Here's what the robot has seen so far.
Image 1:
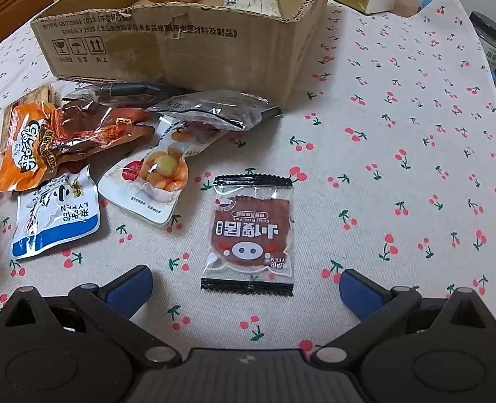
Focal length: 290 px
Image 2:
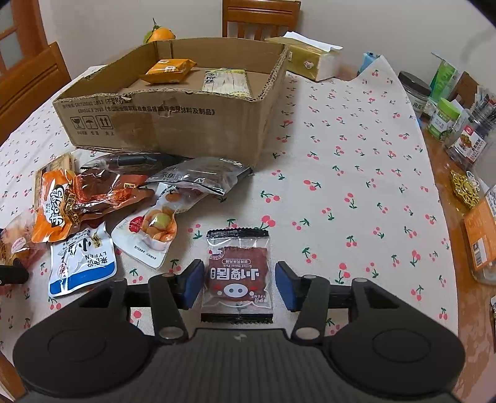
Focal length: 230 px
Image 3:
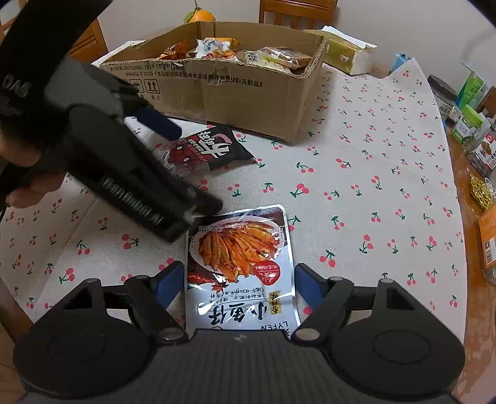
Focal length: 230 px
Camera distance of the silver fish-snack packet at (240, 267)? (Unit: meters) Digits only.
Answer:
0.15
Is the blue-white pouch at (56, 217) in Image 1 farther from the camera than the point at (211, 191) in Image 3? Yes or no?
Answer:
no
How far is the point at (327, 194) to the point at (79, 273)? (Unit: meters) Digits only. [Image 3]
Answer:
0.22
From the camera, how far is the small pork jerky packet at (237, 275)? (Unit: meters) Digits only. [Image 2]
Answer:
0.14
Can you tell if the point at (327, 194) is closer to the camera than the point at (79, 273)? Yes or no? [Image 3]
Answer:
no
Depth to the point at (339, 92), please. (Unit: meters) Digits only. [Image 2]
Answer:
0.35
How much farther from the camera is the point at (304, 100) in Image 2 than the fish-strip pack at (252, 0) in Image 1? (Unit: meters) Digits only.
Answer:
0.04
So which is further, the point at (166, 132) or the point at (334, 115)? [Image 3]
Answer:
point at (334, 115)
